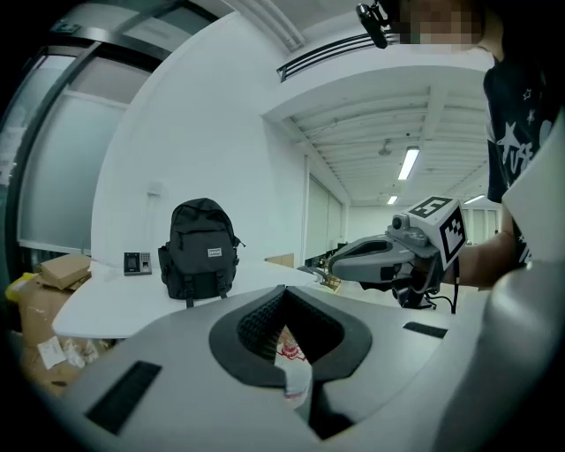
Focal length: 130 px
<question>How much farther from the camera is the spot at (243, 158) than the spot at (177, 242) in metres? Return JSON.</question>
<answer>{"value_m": 0.816}</answer>
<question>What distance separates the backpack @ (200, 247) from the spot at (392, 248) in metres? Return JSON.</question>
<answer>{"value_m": 0.546}</answer>
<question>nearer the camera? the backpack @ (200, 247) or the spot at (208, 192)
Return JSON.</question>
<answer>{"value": "backpack @ (200, 247)"}</answer>
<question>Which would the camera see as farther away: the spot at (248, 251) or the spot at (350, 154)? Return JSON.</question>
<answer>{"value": "spot at (350, 154)"}</answer>
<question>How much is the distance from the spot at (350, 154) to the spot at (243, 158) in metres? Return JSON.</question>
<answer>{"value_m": 2.213}</answer>
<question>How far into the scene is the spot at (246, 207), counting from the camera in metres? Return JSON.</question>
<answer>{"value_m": 1.282}</answer>
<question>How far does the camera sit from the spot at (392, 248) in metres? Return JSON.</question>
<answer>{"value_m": 0.151}</answer>
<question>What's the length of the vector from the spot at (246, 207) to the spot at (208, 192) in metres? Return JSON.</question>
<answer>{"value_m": 0.405}</answer>
